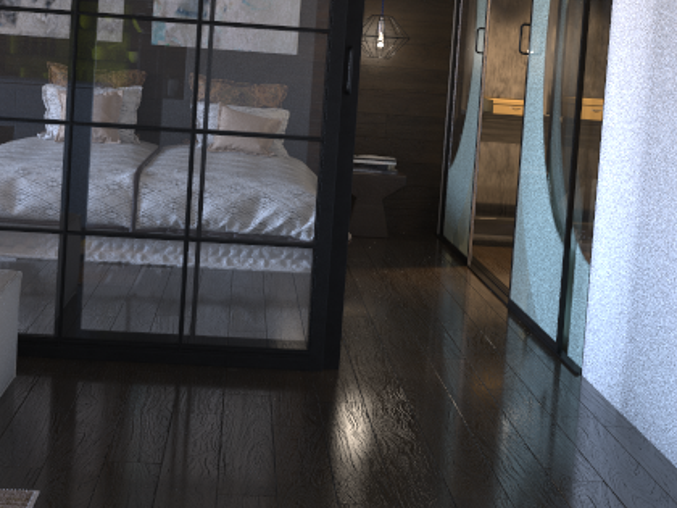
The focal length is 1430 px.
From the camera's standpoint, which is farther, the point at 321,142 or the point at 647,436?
the point at 321,142

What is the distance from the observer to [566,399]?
16.0 ft

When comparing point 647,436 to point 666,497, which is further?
point 647,436

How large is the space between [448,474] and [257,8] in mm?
1834

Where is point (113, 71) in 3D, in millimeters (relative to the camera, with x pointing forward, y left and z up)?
(4885, 768, 624)

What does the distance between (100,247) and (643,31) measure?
1.99m

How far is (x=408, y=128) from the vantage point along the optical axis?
30.2 ft

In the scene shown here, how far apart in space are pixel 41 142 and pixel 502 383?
1.81 meters

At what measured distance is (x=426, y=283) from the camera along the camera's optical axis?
7223mm

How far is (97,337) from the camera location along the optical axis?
5009 mm

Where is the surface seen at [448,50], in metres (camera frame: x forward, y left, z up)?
(9.15, -0.71, 1.31)

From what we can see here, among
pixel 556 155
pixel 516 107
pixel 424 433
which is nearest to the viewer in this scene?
pixel 424 433

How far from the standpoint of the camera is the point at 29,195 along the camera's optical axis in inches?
194

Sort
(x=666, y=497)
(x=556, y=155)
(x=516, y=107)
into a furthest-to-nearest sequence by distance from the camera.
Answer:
(x=516, y=107) > (x=556, y=155) > (x=666, y=497)

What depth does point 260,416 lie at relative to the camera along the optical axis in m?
4.39

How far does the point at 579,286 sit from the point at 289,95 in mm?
1398

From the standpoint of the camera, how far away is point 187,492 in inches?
142

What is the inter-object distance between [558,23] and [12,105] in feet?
7.66

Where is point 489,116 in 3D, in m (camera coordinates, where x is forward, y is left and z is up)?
(8.69, -0.92, 0.84)

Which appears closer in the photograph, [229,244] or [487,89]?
[229,244]

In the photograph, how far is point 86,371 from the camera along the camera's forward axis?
4.83 meters

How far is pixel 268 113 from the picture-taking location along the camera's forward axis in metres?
4.94

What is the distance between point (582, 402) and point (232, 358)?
1.22 metres
